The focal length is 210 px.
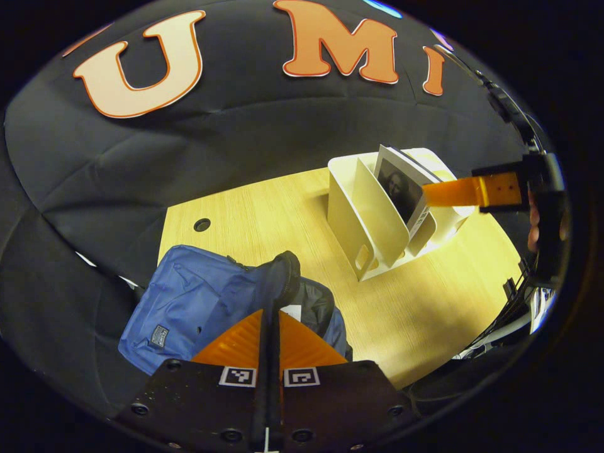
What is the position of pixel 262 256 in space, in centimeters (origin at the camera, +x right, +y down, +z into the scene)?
(-10.0, 8.6, 49.5)

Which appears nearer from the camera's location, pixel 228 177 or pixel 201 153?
pixel 201 153

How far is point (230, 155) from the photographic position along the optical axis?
518 millimetres

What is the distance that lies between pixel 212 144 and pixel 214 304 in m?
0.448

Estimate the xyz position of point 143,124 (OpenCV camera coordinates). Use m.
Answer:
(-0.362, -0.287, 0.309)

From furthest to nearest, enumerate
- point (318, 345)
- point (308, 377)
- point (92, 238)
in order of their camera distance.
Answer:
point (92, 238) > point (318, 345) > point (308, 377)

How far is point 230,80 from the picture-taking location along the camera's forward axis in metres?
0.306

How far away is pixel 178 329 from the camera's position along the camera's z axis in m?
0.252

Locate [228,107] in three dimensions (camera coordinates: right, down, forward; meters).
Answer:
(-0.157, -0.321, 0.375)

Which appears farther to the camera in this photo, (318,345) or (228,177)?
(228,177)

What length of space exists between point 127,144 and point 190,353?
1.818 ft

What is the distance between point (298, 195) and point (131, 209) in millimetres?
568

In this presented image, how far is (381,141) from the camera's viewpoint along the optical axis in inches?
25.15

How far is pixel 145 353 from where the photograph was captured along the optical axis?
0.195m

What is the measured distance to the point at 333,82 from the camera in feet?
1.275

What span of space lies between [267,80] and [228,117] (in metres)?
0.145

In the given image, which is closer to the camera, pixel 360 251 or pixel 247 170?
pixel 360 251

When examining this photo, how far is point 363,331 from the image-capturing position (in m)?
0.365

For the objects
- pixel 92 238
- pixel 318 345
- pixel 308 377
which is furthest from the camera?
pixel 92 238

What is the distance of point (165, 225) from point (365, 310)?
2.182ft

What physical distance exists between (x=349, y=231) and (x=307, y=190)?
0.874ft

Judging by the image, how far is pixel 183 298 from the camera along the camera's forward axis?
294mm

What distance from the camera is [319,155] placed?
2.082ft
